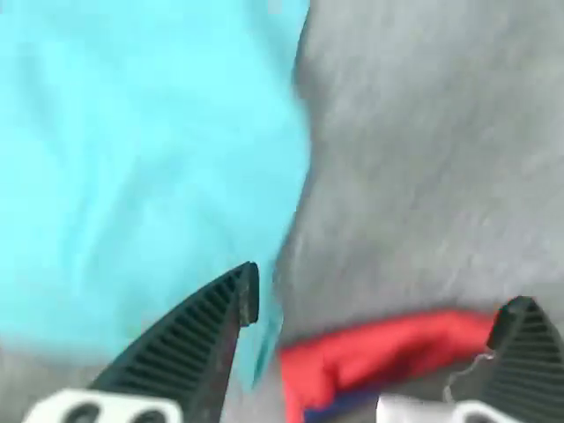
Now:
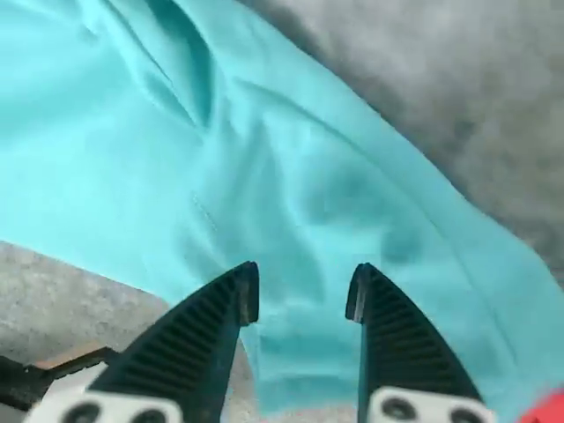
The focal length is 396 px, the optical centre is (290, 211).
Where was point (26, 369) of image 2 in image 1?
out of view
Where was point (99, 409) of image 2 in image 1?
on the gripper
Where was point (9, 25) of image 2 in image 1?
out of view
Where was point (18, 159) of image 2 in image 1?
out of view
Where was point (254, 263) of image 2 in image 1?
on the gripper
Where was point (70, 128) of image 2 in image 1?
out of view
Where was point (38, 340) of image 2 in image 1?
out of view
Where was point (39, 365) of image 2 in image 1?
out of view
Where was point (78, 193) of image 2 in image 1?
out of view
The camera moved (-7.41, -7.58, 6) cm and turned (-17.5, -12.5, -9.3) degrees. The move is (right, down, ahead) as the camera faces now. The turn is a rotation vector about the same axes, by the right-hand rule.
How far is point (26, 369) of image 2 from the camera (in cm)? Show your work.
Same point in image 1: out of view, so can't triangulate
Depth by eye ≈ 24.7 cm
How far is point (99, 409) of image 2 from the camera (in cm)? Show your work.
Same point in image 1: it moves with the camera, so can't triangulate
Depth by eye ≈ 7.2 cm
